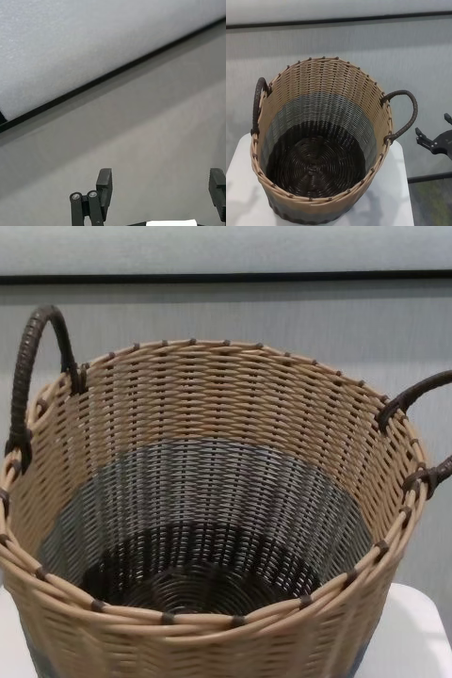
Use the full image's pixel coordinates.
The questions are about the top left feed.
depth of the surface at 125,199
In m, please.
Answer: Roughly 0.603 meters
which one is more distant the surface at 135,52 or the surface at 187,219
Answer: The surface at 187,219
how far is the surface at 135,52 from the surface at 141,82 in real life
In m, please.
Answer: Roughly 0.069 meters
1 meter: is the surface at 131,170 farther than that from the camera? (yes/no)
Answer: No
